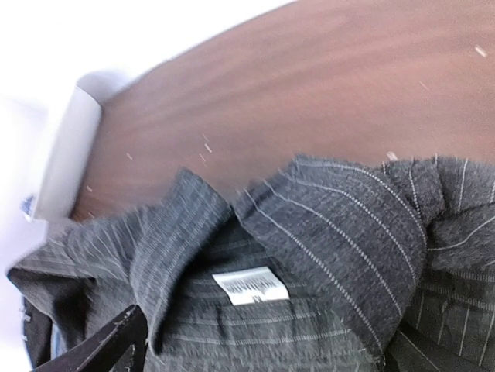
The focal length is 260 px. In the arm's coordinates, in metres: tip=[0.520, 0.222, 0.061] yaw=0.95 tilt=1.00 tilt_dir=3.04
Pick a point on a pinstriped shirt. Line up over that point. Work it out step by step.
Pinstriped shirt: pixel (372, 248)
Going straight down, the gripper lands at: (294, 317)
Gap right in the picture ≈ 0.046 m
Gap up in the picture ≈ 0.025 m
Picture right, in the arm's axes = (cos(yaw), sin(yaw)) = (cos(0.95), sin(0.95)) = (0.582, 0.813)
Picture up, in the arm's axes = (-sin(yaw), cos(yaw)) = (-0.813, 0.582)
Move = gap right × picture right + gap up × picture up = 0.046 × (0.582, 0.813) + 0.025 × (-0.813, 0.582) = (0.006, 0.052) m
Goal = tip + move = (0.520, 0.222) + (0.006, 0.052) = (0.526, 0.274) m
Length of the move = √(0.006² + 0.052²) = 0.052 m
Lined up already (within 0.02 m)? 0.052 ≥ 0.02, so no
